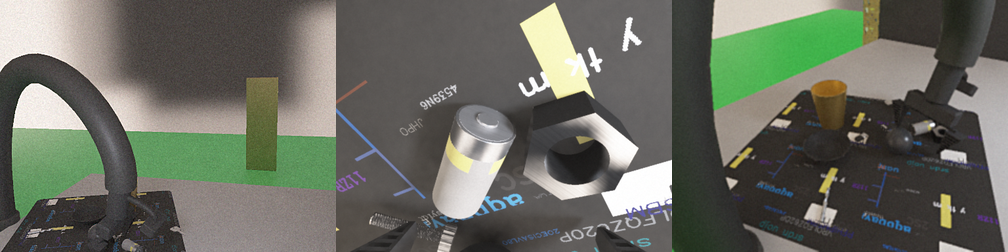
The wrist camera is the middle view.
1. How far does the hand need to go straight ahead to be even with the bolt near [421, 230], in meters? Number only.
0.013
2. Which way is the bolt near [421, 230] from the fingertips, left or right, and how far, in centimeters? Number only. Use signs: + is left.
5.4
